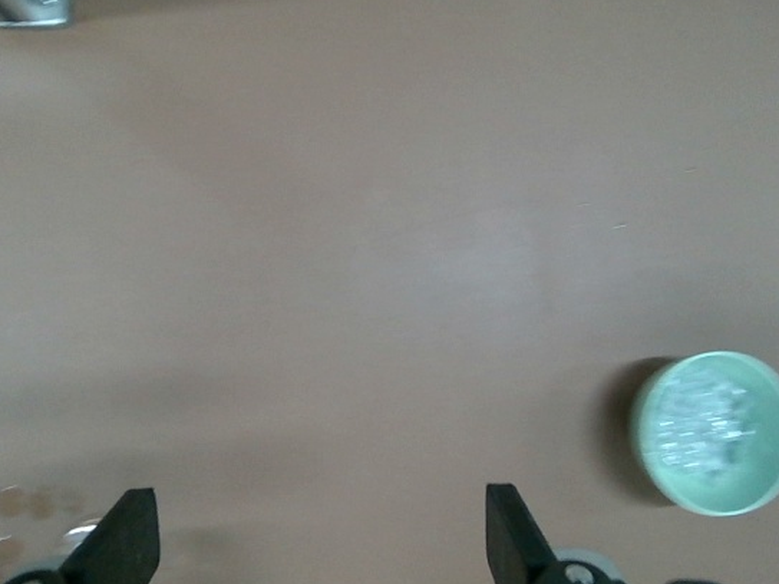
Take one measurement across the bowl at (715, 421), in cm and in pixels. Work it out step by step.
True size ≈ 13.3 cm
Edge pixels: (695, 357), (739, 512)
Apparent size = √((739 − 695)² + (512 − 357)²) = 161 px
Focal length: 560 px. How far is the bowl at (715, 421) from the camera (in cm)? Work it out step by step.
Depth = focal length × true size / apparent size = 560 × 13.3 / 161 = 46.3 cm
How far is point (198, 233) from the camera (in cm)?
48.3
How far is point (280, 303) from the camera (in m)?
0.486
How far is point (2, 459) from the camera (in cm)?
46.0
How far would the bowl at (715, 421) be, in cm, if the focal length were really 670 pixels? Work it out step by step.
Depth = focal length × true size / apparent size = 670 × 13.3 / 161 = 55.3 cm
